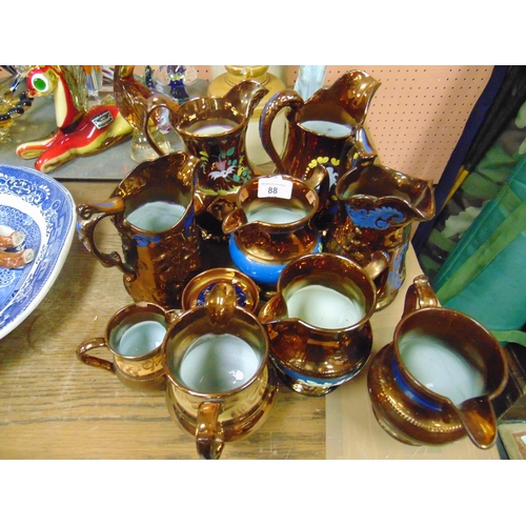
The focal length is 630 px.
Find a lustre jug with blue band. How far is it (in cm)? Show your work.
Position in the image: (319, 126)
Edge pixels: (275, 172), (368, 75)
Apparent span = √((368 − 275)² + (172 − 75)²) = 134 px
Physical span ≈ 14.4 cm
Distance from the camera = focal length × physical span / apparent span = 630 × 14.4 / 134 = 67.7 cm
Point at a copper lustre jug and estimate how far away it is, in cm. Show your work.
Position in the image: (437, 375)
Edge pixels: (422, 276), (447, 442)
Apparent span = √((447 − 422)² + (442 − 276)²) = 168 px
Physical span ≈ 14.1 cm
Distance from the camera = focal length × physical span / apparent span = 630 × 14.1 / 168 = 52.9 cm
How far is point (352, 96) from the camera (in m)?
0.683
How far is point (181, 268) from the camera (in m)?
0.614
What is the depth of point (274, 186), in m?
0.635
